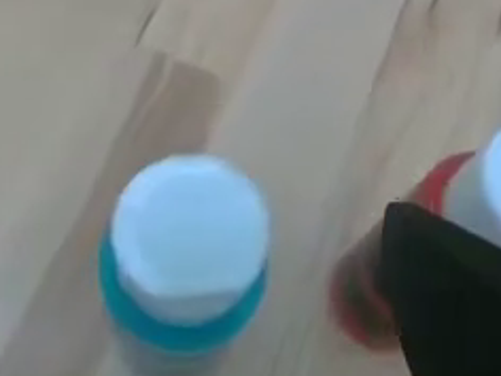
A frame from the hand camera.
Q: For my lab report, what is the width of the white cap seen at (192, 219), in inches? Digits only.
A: 1.0
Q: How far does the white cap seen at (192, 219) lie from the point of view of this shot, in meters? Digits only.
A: 0.115
